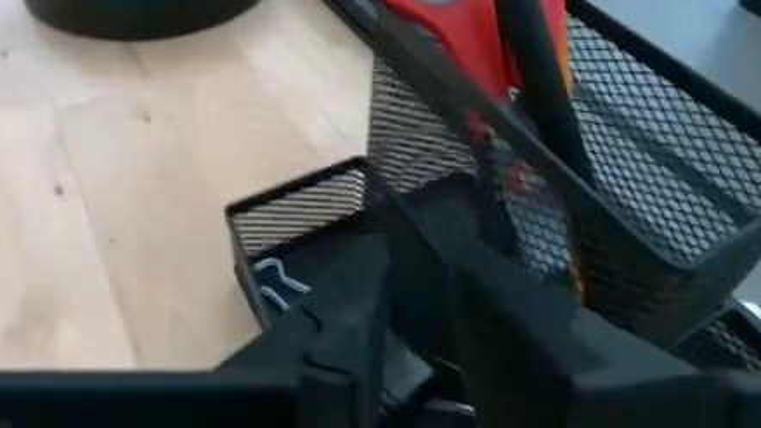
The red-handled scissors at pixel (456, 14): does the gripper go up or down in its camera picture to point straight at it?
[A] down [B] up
B
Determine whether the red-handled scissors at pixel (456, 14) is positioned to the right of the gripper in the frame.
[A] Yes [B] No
A
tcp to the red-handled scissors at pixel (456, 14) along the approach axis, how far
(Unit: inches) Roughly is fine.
2in
